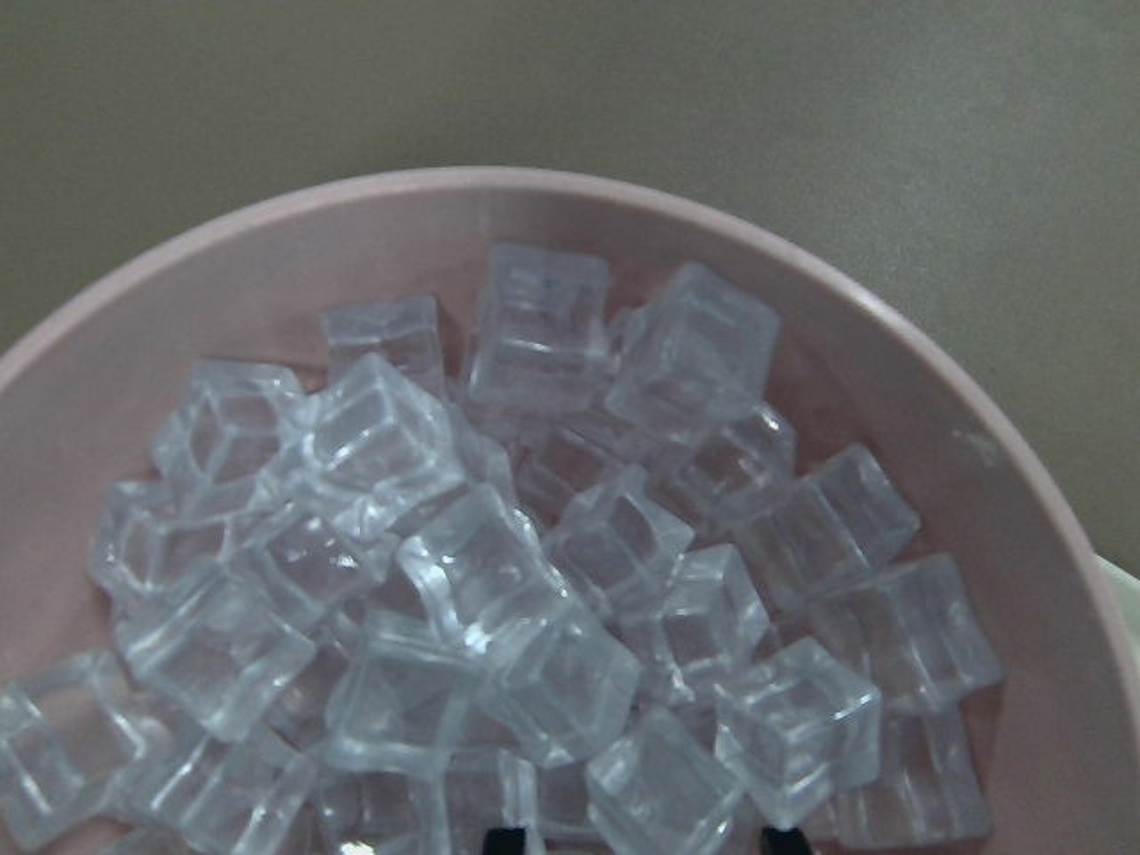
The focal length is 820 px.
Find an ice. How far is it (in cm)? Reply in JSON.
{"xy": [797, 716], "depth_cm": 15.4}
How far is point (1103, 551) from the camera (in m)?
0.227
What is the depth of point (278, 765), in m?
0.158
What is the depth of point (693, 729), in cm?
16.0
